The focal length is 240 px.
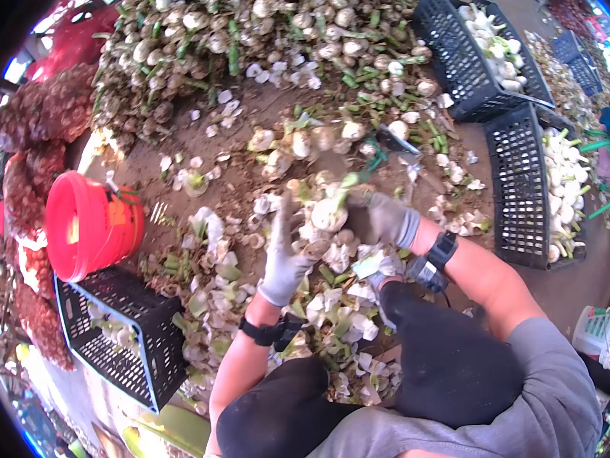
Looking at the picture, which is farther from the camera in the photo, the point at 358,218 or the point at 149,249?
the point at 149,249

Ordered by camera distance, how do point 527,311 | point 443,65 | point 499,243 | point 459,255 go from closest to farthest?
point 527,311, point 459,255, point 443,65, point 499,243

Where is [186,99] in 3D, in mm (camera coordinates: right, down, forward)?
(-333, -353, 510)

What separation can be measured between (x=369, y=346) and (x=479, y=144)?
2.153 feet

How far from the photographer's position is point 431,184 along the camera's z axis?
524mm

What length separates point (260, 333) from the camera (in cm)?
31.1

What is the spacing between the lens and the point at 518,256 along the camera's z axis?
0.40 m

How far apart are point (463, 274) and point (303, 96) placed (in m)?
0.53

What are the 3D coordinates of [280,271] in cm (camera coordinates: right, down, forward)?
(-3.3, 5.8, 31.8)

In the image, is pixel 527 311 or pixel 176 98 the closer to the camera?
pixel 527 311

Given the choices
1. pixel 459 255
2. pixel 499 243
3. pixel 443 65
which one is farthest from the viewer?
pixel 499 243

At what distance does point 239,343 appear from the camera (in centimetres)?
31.0

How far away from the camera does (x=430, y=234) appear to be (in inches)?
12.90

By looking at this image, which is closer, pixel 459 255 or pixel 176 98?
pixel 459 255

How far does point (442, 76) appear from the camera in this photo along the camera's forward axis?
0.47 metres

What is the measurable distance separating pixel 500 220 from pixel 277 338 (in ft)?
2.11

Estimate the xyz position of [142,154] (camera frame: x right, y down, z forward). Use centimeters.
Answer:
(-48.3, -22.2, 54.3)

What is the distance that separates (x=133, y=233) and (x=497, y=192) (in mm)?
1013

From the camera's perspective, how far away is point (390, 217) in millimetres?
335

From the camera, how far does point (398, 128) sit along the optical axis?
19.09 inches

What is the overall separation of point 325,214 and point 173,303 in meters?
0.42

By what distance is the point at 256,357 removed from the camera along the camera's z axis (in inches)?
12.12

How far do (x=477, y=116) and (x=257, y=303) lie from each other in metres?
0.71
